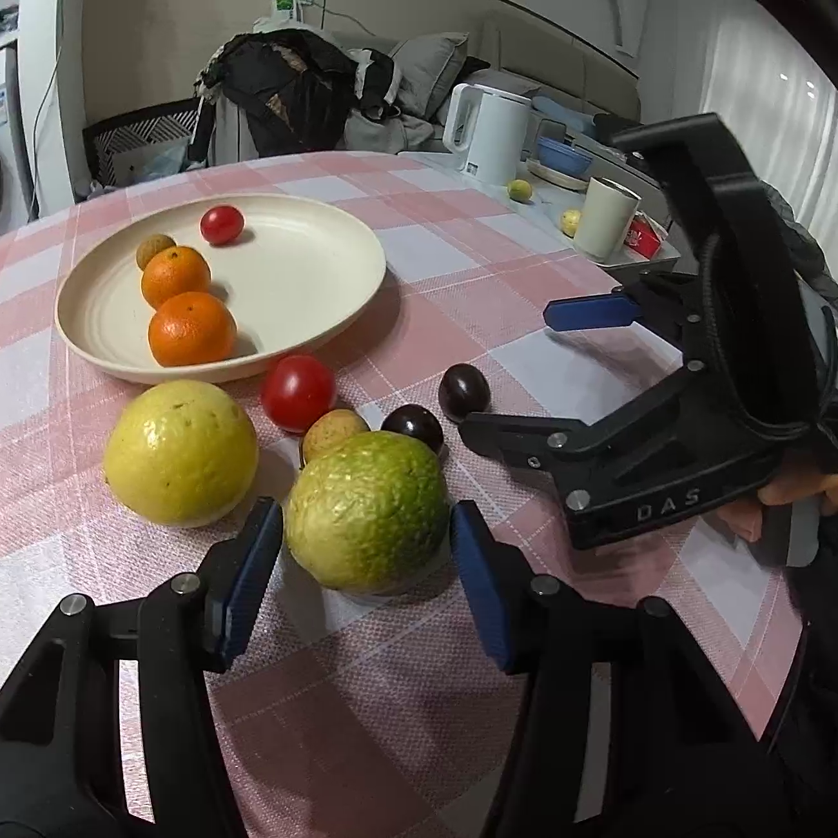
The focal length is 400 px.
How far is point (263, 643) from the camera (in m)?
0.107
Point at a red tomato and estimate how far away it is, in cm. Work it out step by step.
Location: (298, 391)
Edges: (271, 419), (324, 365)
Span in pixels = √((324 - 271)² + (419 - 365)²) = 76 px
Real span ≈ 2.9 cm
Distance = focal length · real span / span in pixels = 400 · 2.9 / 76 = 15.3 cm
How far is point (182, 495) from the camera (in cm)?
10.4
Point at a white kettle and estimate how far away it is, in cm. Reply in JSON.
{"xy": [488, 120], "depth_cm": 63.7}
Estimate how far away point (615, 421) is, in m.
0.112
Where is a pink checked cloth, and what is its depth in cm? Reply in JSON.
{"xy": [367, 720], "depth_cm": 9.3}
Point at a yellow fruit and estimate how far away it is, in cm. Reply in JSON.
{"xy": [180, 455], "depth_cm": 10.2}
